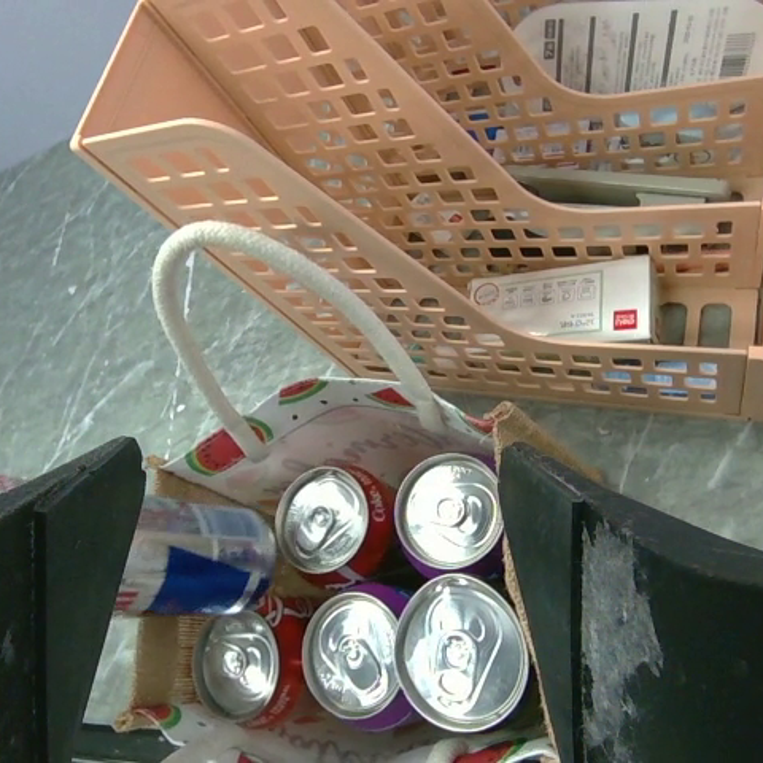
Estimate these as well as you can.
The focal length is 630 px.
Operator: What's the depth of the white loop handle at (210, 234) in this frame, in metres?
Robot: 0.234 metres
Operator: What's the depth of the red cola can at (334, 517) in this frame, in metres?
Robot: 0.314 metres
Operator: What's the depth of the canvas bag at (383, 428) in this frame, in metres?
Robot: 0.344 metres
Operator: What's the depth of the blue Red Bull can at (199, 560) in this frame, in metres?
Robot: 0.273 metres
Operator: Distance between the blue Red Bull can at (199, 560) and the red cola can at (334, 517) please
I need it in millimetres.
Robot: 72 millimetres
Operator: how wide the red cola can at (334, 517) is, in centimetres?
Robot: 6.3 centimetres
